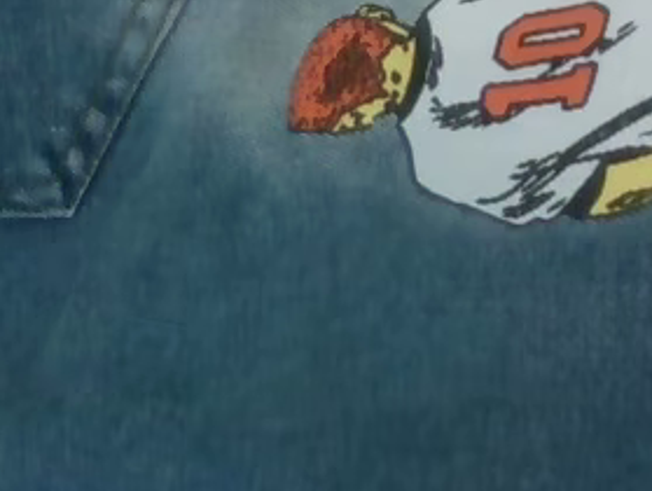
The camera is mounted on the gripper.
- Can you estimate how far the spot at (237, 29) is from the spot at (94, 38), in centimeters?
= 2.0
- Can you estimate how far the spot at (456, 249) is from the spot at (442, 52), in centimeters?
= 2.4
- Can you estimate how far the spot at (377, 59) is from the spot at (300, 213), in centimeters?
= 2.1
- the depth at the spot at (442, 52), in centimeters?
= 17.3
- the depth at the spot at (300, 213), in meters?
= 0.174
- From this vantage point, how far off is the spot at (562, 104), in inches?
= 6.4
